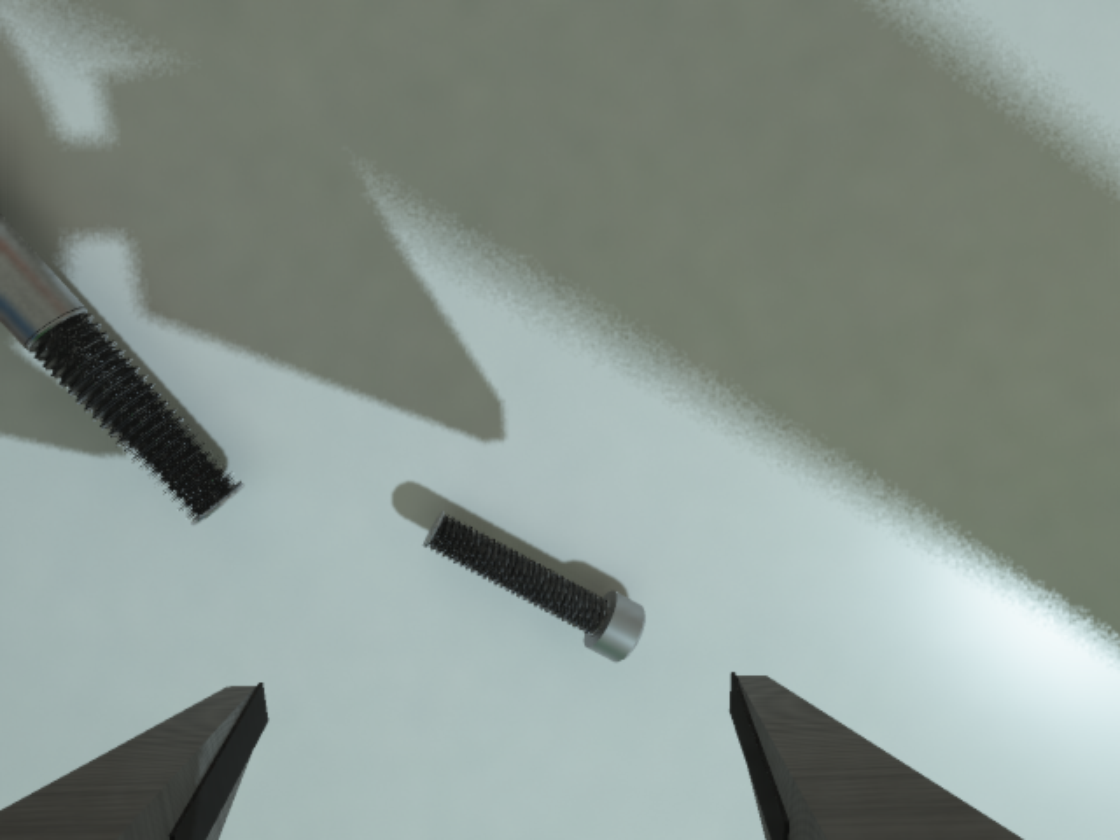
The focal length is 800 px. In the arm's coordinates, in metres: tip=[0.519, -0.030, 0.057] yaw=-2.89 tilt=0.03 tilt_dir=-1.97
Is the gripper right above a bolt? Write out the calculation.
Bolt: pixel (548, 588)
Where the gripper would land: (507, 578)
Error right in the image ≈ 0.008 m
Error up in the image ≈ -0.002 m
Image right, in the arm's axes = (cos(yaw), sin(yaw)) = (cos(-2.89), sin(-2.89)) = (-0.969, -0.249)
Image up, in the arm's axes = (-sin(yaw), cos(yaw)) = (0.249, -0.969)
Move = error right × image right + error up × image up = 0.008 × (-0.969, -0.249) + (-0.002) × (0.249, -0.969) = (-0.008, 0.000) m
Goal = tip + move = (0.519, -0.030) + (-0.008, 0.000) = (0.511, -0.030) m
Length of the move = √((-0.008)² + 0.000²) = 0.008 m
Lined up (within 0.02 m)? 0.008 < 0.02, so yes
